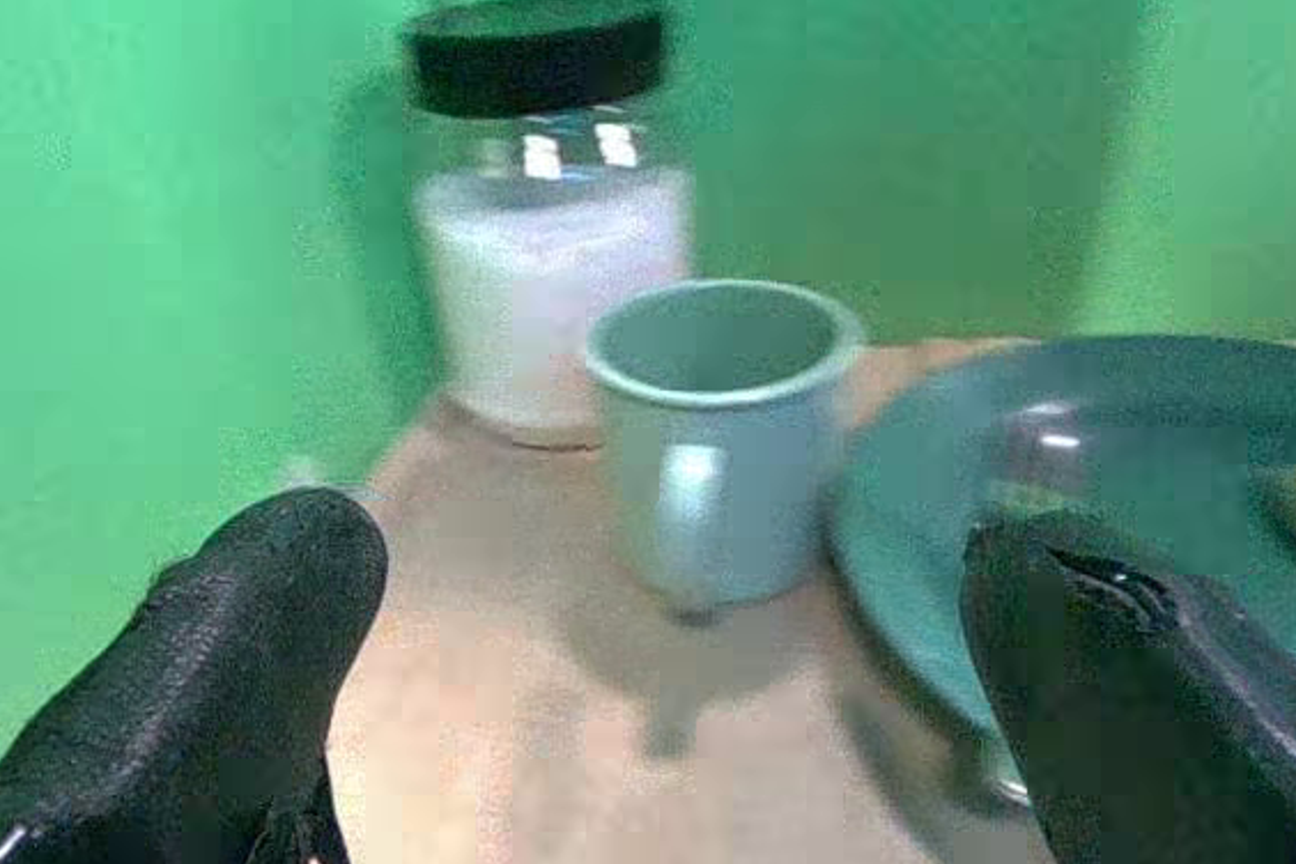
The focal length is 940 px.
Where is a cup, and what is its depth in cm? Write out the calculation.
Pixel: (715, 373)
Endpoints: (710, 282), (772, 593)
Size in the image = sqrt((772 - 710)^2 + (593 - 282)^2) = 317 px
Real size: about 10.5 cm
Distance = focal length * real size / size in the image = 940 * 10.5 / 317 = 31.1 cm
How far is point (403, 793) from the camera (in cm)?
24.7
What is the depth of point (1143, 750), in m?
0.07
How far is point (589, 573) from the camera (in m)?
0.31
